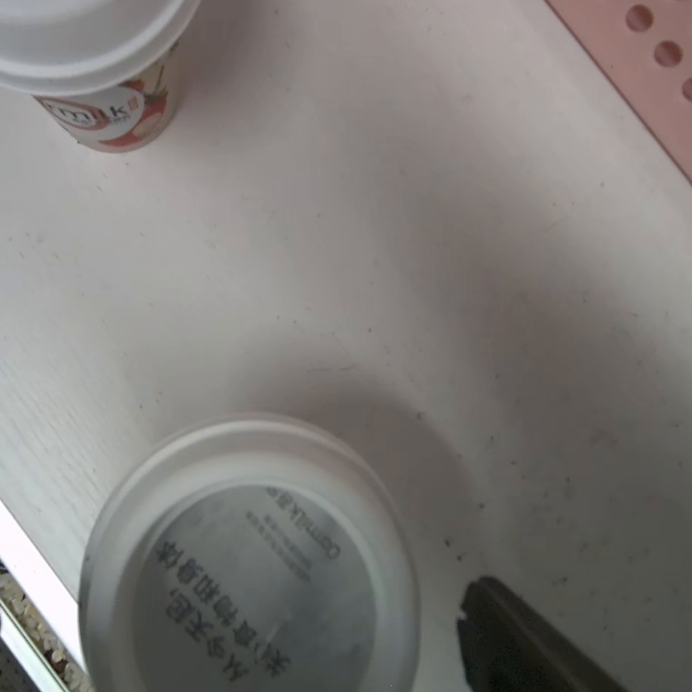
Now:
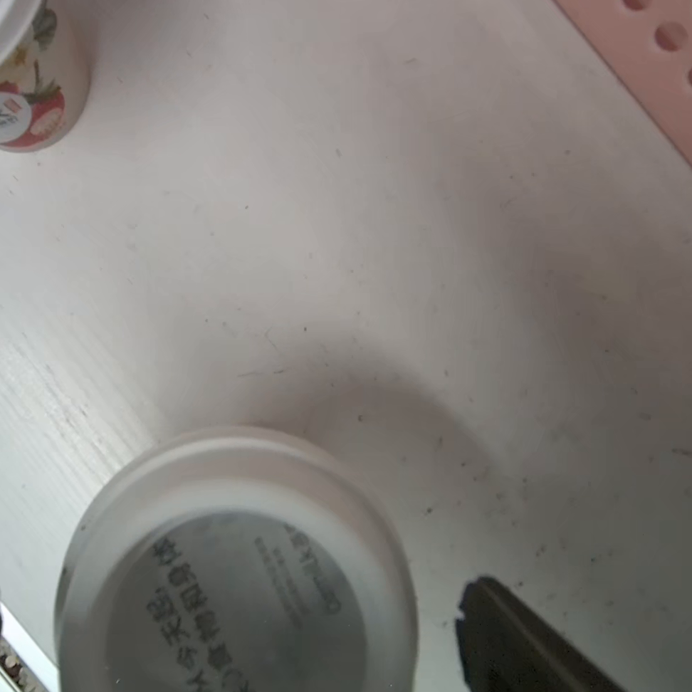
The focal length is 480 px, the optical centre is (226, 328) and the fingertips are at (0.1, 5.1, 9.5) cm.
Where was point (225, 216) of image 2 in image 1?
[297, 223]
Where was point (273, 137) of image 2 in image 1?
[342, 154]
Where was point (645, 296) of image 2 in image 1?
[670, 316]
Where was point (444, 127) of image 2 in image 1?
[493, 155]
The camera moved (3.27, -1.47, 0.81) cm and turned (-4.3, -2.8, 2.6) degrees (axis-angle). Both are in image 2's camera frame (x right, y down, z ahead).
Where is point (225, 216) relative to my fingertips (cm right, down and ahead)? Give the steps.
In image 1: (297, 223)
Lens distortion: small
With the camera's turn undone = (297, 223) rotated by (4.3, 2.8, -2.6) degrees = (317, 180)
Parallax in x = 317 - 225 = 92 px
Pixels from centre = 317 - 226 = 91 px
Depth = (focal length × move right - pixels from centre × move ahead) / parallax = (480 × 3.27 - 91 × 0.81) / 92 = (1569.6 - 73.71) / 92 = 1495.89 / 92 = 16.3 cm
Right of the camera ≈ 0.0 cm
Down from the camera ≈ -3.5 cm
Offset = (right, down, depth) - fingertips = (0.0, -3.5, 16.3) - (0.1, 5.1, 9.5) = (-0.1, -8.6, 6.8) cm
Between the fingers? no
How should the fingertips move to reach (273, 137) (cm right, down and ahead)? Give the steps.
In image 1: (342, 154)
Lens distortion: small
With the camera's turn undone = (342, 154) rotated by (4.3, 2.8, -2.6) degrees = (362, 103)
Parallax in x = 362 - 273 = 89 px
Pixels from centre = 362 - 226 = 136 px
Depth = (focal length × move right - pixels from centre × move ahead) / parallax = (480 × 3.27 - 136 × 0.81) / 89 = (1569.6 - 110.16) / 89 = 1459.44 / 89 = 16.4 cm
Right of the camera ≈ 1.6 cm
Down from the camera ≈ -6.1 cm
Offset = (right, down, depth) - fingertips = (1.6, -6.1, 16.4) - (0.1, 5.1, 9.5) = (1.5, -11.2, 6.9) cm
Between the fingers? no
